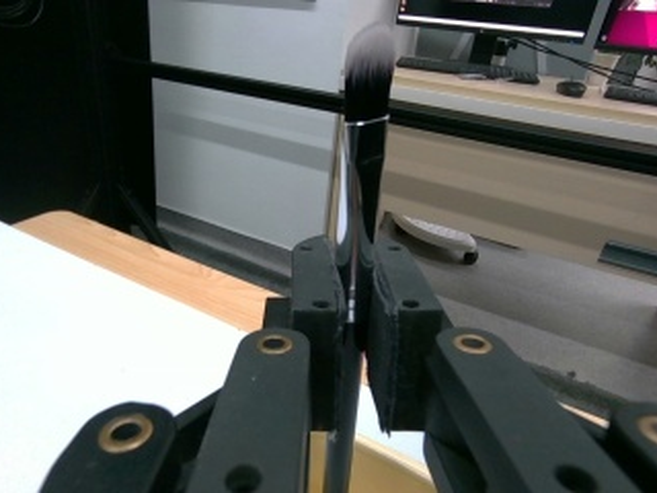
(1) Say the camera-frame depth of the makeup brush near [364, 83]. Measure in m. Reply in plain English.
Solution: It's roughly 0.080 m from the lens.
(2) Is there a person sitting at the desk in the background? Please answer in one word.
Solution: No
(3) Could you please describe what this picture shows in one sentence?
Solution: A black robotic gripper holds a dark-handled brush upright beside a white-topped table, with a desk, monitors and keyboards in the background.
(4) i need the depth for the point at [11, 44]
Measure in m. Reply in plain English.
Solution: The depth is 1.228 m.
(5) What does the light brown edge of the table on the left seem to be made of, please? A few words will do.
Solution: Wood or wood-look laminate
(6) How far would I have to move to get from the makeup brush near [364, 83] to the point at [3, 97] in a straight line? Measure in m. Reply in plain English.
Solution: It comes to 1.558 m.
